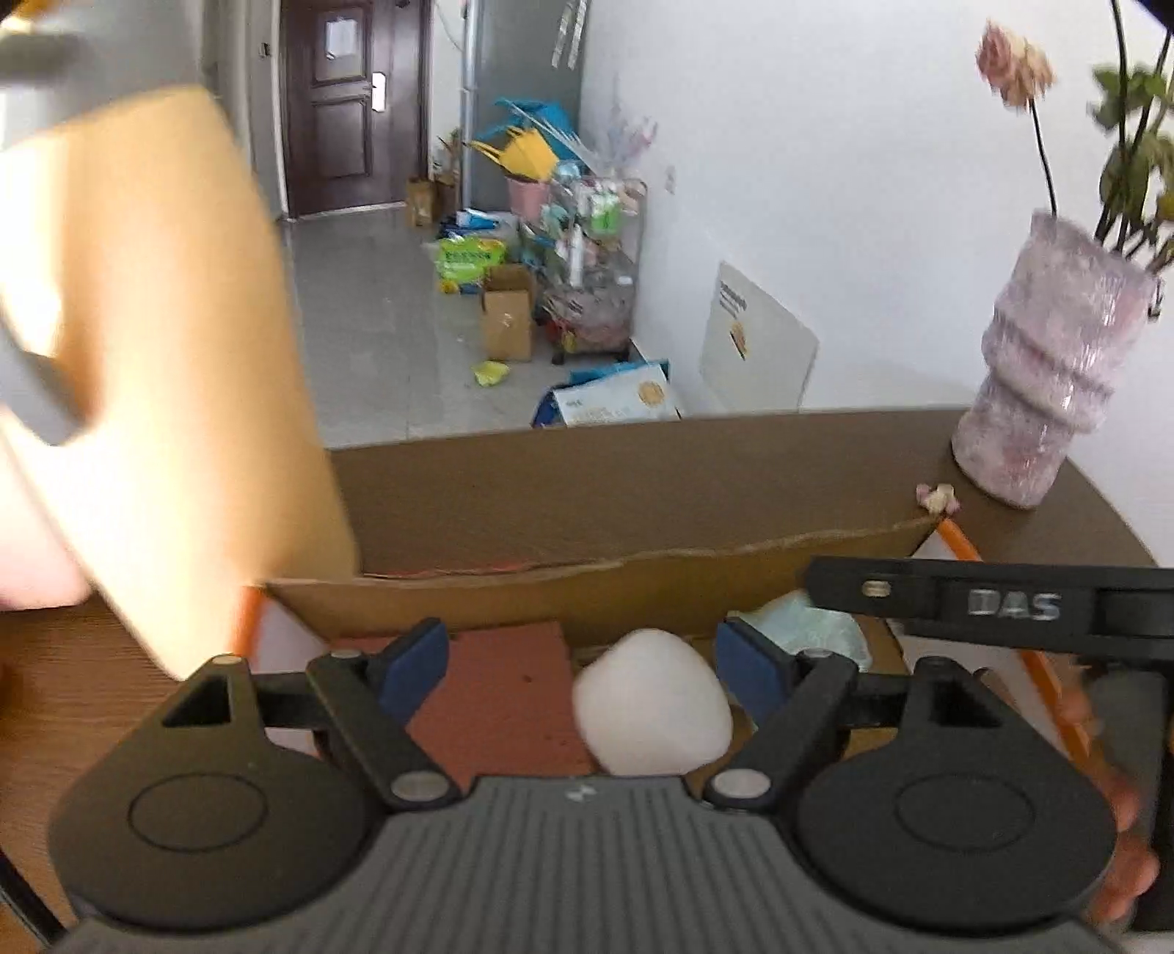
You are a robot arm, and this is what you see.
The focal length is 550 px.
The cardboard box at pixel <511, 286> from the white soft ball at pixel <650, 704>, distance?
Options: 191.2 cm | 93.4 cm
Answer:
191.2 cm
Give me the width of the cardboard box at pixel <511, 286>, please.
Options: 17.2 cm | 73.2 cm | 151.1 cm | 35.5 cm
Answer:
17.2 cm
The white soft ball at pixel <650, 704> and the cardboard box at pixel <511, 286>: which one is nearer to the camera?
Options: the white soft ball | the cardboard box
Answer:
the white soft ball
